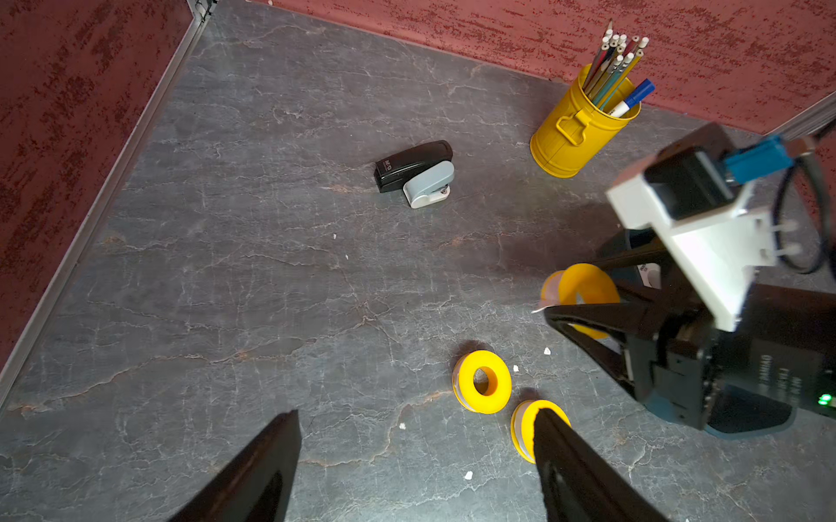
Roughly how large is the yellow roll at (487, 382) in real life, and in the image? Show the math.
Actual size ≈ 6.2 cm
Edge pixels: (452, 382), (510, 382)
Size in the image = 510 − 452 = 58 px
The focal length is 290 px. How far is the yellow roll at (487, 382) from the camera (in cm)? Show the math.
Distance from the camera = focal length × actual size / size in the image = 290 × 6.2 / 58 = 31.0 cm
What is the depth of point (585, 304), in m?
0.216
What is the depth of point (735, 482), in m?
0.346
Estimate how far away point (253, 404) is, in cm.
27.8
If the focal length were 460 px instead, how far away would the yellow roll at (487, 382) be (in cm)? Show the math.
Distance from the camera = focal length × actual size / size in the image = 460 × 6.2 / 58 = 49.2 cm
